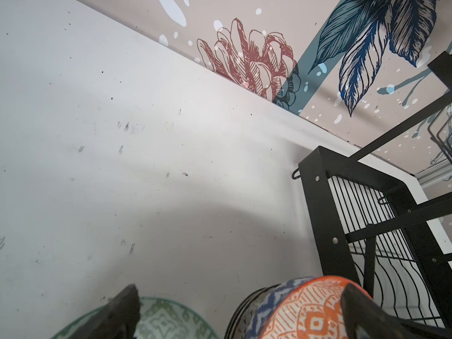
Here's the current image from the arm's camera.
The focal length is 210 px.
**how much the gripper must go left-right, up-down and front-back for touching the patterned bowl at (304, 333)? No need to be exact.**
4 centimeters right, 5 centimeters down and 1 centimeter forward.

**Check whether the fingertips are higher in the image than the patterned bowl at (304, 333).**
Yes.

